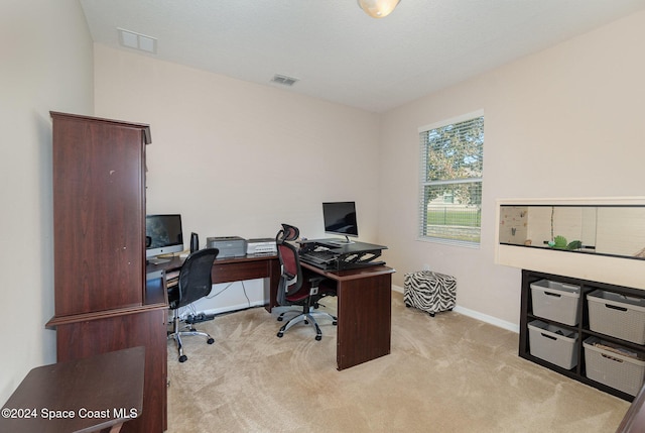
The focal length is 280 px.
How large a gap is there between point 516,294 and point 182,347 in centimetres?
345

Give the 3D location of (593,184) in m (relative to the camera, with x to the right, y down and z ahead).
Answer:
(2.39, -0.29, 2.50)

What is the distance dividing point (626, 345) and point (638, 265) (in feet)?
1.89

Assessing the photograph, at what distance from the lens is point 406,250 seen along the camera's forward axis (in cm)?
432

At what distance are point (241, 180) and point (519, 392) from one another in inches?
134

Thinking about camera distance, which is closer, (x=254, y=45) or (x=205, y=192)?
(x=254, y=45)

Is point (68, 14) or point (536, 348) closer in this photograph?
point (68, 14)

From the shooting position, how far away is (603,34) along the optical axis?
7.96 feet

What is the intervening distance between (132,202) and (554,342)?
325 cm

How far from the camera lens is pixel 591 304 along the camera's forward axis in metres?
2.15

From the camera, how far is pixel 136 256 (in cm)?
154

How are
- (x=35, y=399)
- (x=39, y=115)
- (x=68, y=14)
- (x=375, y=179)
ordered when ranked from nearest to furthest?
(x=35, y=399) < (x=39, y=115) < (x=68, y=14) < (x=375, y=179)

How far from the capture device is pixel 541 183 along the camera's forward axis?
2.84m

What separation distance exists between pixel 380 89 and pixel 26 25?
3.39m

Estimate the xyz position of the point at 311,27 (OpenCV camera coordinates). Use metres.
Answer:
(-0.09, -1.65, 2.48)

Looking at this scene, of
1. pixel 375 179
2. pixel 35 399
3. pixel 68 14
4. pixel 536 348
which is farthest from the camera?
pixel 375 179

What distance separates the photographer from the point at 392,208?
4.57 meters

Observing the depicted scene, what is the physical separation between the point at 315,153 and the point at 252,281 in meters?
2.02

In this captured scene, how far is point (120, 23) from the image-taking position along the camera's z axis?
8.11 ft

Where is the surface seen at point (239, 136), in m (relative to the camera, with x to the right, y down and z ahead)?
(-1.06, -1.01, 3.59)

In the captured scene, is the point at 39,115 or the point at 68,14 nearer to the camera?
the point at 39,115

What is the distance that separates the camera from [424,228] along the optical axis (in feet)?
13.6

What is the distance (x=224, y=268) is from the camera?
10.3ft
